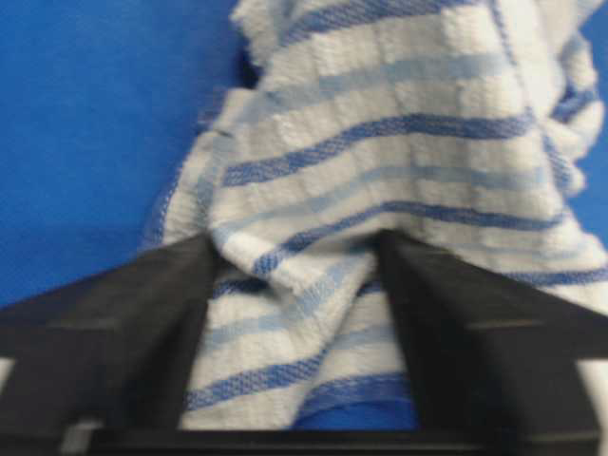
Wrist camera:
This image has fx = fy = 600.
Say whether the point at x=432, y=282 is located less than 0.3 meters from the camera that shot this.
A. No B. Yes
B.
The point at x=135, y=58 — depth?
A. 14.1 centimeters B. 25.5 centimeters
A.
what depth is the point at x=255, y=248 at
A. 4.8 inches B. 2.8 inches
A.
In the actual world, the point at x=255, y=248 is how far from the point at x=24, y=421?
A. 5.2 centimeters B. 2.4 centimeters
A.
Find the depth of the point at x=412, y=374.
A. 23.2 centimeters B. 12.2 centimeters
B.
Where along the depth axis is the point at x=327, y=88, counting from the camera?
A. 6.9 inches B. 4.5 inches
B.
